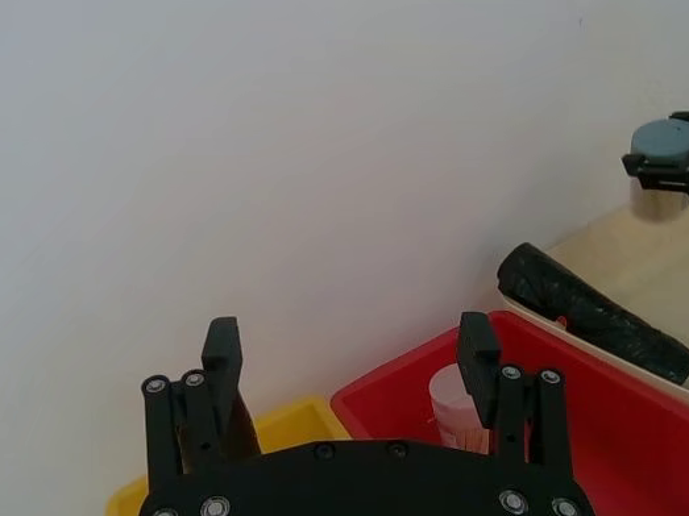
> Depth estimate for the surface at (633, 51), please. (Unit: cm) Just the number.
50
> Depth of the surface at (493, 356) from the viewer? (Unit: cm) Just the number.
16
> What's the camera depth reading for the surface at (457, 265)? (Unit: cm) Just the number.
49
